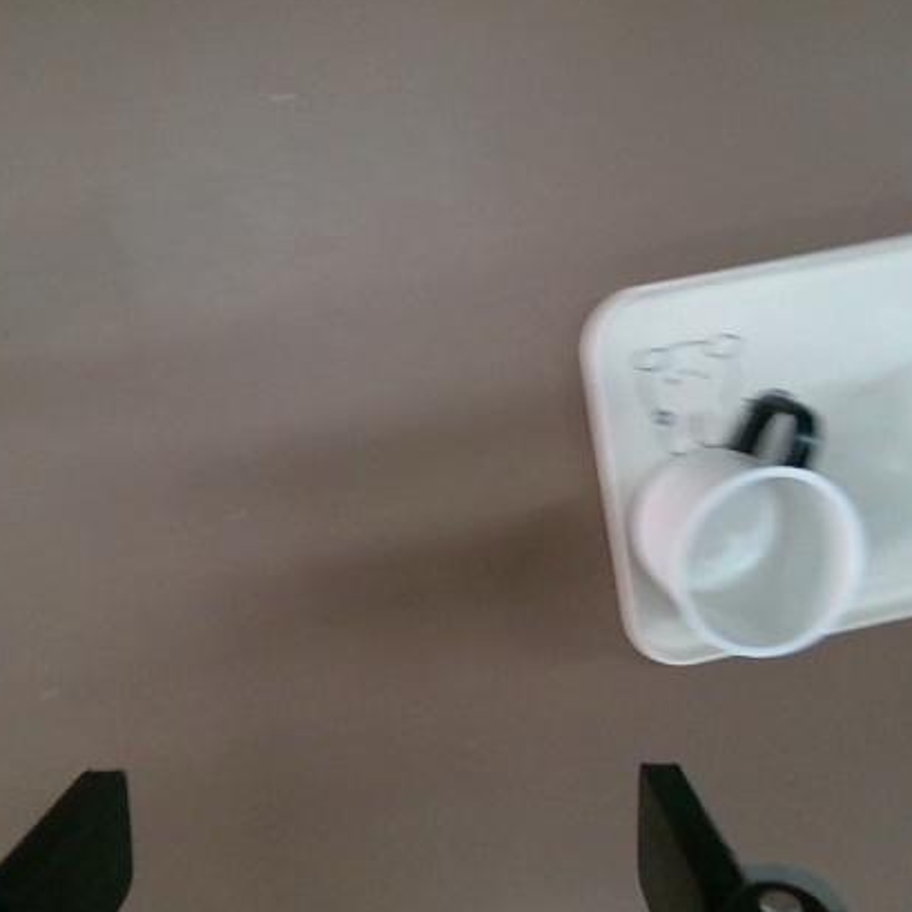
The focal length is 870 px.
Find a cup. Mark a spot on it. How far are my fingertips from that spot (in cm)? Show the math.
Where the fingertips would meet: at (390, 786), depth ≈ 16.4 cm
Cup: at (757, 545), depth ≈ 50.4 cm
Forward = object depth - fingertip depth = 50.4 - 16.4 = 34.0 cm
Right of the fingertips ≈ 19.3 cm
Down from the fingertips ≈ -1.2 cm
Distance = √(forward² + right² + down²) = √(34.0² + 19.3² + (-1.2)²) = 39.1 cm
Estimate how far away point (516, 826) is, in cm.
52.0
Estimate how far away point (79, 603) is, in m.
0.473
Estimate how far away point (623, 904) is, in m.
0.537
